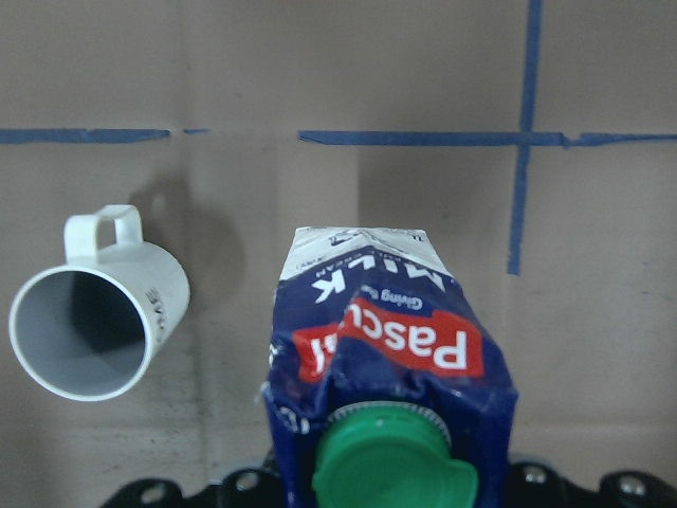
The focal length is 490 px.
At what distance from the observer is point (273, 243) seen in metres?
0.360

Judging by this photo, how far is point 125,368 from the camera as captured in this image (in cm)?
30.6

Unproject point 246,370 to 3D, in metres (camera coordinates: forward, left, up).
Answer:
(0.384, 0.077, -0.094)

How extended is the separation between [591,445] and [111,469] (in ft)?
1.314

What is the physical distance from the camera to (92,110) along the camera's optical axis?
1.099ft

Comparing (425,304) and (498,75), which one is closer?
(425,304)

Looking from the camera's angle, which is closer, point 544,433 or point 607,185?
point 607,185

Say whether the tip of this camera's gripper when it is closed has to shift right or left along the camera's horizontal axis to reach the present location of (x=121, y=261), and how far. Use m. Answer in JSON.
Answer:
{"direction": "left", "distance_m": 0.145}

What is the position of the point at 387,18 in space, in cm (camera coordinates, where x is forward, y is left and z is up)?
(32.6, -2.9, 15.5)

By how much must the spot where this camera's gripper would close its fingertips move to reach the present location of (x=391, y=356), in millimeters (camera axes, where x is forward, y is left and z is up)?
(-33, -1, 33)

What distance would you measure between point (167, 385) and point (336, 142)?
0.231m

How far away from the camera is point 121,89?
332 millimetres

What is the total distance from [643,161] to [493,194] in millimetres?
110

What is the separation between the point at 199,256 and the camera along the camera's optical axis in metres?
0.361

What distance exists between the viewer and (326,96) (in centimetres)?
33.6

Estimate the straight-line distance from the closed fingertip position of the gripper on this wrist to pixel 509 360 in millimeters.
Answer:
258

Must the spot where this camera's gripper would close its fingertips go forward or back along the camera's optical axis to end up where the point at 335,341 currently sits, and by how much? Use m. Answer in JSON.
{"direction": "back", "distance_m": 0.027}

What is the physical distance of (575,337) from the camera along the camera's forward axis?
1.258 feet

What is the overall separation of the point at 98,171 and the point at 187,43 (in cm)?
10.9

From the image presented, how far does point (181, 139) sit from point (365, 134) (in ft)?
0.421

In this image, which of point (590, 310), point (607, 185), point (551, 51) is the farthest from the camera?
point (590, 310)

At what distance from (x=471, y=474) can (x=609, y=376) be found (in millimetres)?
341

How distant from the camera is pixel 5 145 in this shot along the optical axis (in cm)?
33.9

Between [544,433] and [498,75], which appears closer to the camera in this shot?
[498,75]

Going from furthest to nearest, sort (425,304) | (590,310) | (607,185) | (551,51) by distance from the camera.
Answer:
(590,310) > (607,185) > (551,51) > (425,304)

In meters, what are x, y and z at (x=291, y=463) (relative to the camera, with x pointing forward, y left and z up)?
(0.115, 0.013, -0.050)

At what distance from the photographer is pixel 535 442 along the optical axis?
406 mm
